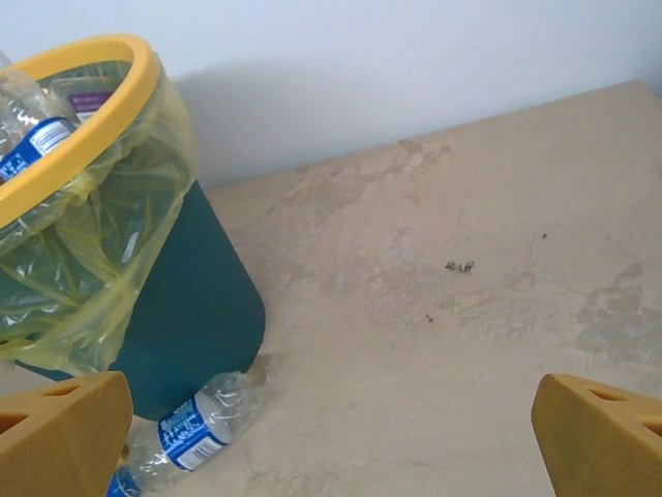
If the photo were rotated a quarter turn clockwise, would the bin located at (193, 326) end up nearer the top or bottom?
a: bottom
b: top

b: top

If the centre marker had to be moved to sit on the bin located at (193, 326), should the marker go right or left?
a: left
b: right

a: left

